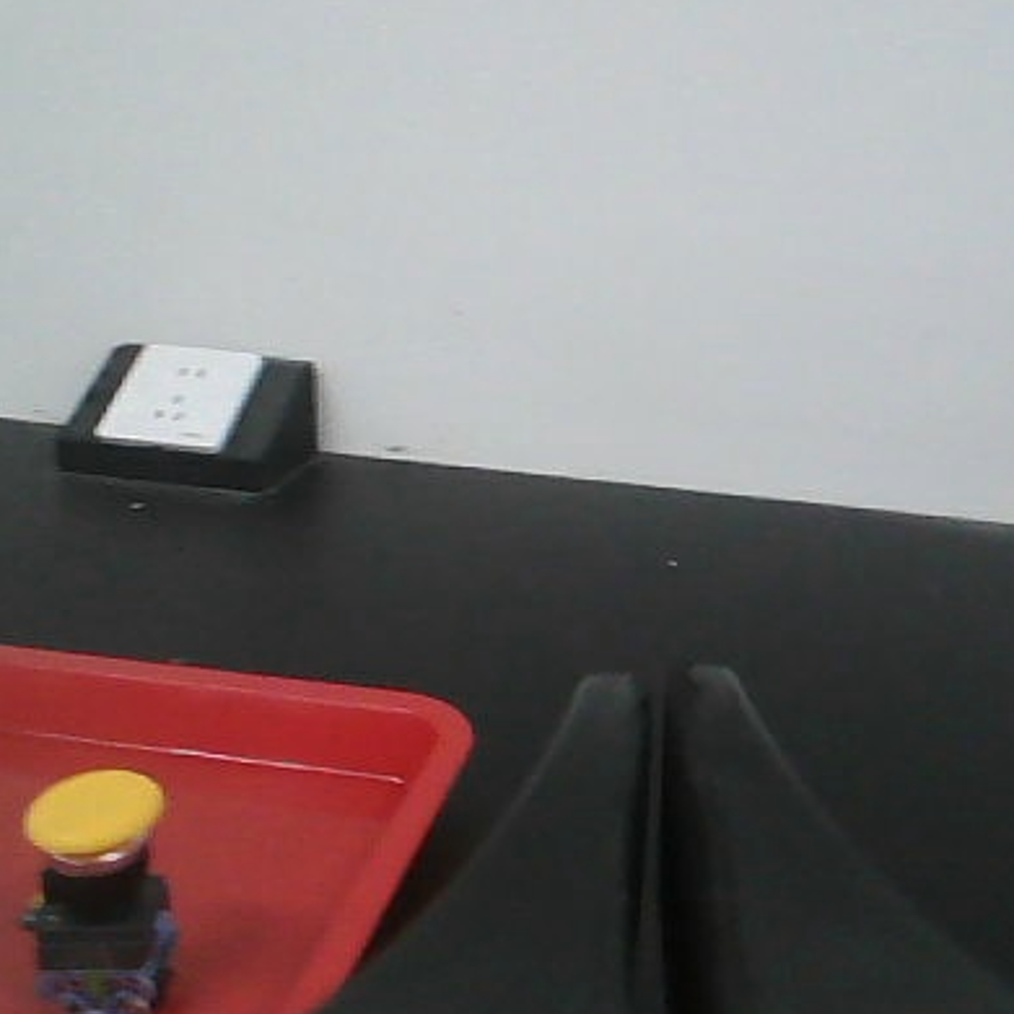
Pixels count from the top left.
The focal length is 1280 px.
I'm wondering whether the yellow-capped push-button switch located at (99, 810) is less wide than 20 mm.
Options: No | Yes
No
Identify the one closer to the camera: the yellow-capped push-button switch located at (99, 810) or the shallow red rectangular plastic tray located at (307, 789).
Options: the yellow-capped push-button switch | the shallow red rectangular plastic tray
the yellow-capped push-button switch
